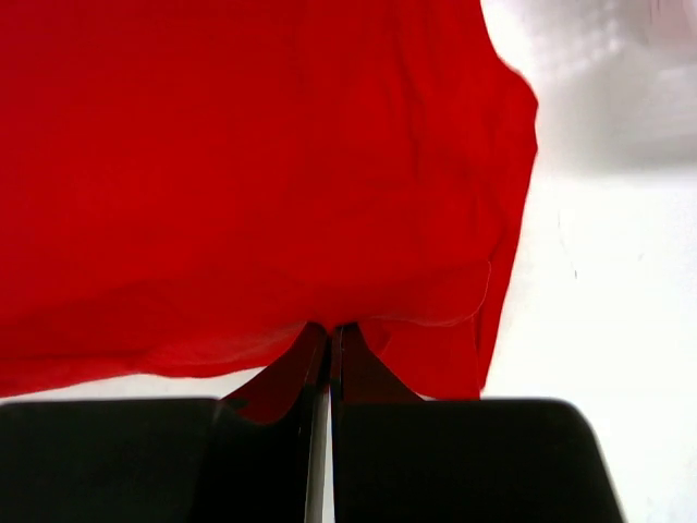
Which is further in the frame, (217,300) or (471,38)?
(217,300)

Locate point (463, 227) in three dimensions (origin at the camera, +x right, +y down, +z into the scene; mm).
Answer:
(67, -22, 255)

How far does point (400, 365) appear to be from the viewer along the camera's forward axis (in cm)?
27.0

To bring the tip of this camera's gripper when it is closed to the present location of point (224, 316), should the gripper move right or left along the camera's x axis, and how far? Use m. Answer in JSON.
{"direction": "left", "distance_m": 0.079}

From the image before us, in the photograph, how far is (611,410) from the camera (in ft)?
0.879

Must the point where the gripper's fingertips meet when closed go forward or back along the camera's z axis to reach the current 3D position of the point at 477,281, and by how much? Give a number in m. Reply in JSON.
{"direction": "forward", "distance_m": 0.110}

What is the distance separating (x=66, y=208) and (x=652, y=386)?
1.330ft

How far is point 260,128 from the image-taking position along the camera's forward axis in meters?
0.273

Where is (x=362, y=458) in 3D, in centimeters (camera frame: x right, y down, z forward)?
(0.1, 1.4, 3.1)

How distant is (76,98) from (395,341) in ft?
0.897

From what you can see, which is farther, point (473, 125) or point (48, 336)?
point (48, 336)

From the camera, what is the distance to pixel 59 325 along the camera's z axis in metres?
0.298

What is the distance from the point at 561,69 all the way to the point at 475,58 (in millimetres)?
48

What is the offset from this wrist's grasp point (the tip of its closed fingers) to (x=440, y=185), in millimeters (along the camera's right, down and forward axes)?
(58, -66, 106)

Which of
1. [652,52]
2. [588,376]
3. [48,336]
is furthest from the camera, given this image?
[48,336]

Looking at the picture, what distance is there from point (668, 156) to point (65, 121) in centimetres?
38.5

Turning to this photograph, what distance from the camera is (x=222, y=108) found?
0.276 metres

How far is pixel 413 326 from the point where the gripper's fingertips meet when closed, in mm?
132

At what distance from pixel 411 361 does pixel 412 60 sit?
0.182 m

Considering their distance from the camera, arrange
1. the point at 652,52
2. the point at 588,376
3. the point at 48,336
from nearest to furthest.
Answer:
the point at 652,52 → the point at 588,376 → the point at 48,336

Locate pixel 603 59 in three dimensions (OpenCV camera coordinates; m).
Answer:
(0.141, -0.114, 0.237)

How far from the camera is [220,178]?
0.284 m

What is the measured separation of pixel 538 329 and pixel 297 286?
0.503ft

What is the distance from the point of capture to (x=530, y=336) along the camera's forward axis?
10.56 inches

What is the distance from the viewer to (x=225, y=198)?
284mm

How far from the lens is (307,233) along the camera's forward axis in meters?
0.273

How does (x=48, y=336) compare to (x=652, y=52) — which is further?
(x=48, y=336)
